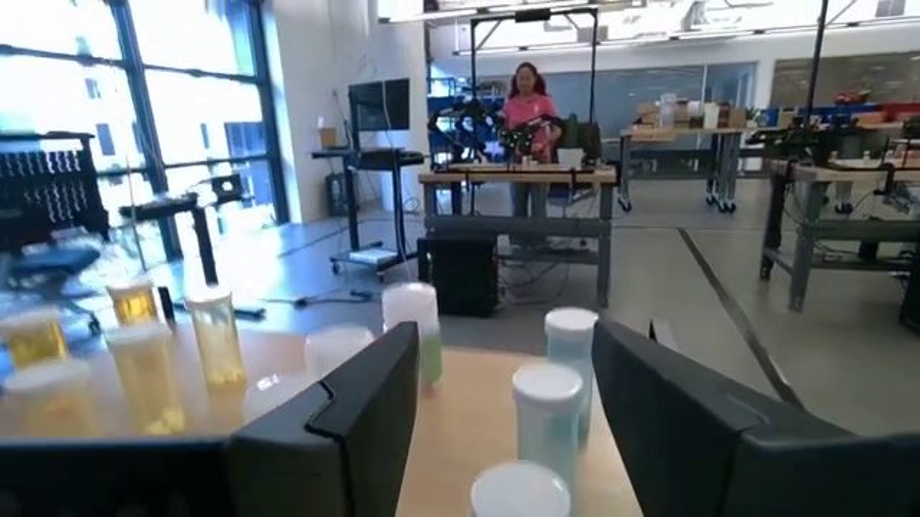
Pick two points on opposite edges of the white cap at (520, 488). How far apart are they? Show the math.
Actual size ≈ 2.5 cm
Endpoints: (472, 488), (567, 488)
Size in the image = 567 - 472 = 95 px
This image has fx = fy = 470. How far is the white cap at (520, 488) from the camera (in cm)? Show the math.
Depth = focal length · actual size / size in the image = 470 · 2.5 / 95 = 12.4 cm
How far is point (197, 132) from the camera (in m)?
4.09
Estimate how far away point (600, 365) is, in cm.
10.1
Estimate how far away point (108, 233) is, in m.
2.08
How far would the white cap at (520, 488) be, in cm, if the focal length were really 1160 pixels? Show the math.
Depth = focal length · actual size / size in the image = 1160 · 2.5 / 95 = 30.5 cm
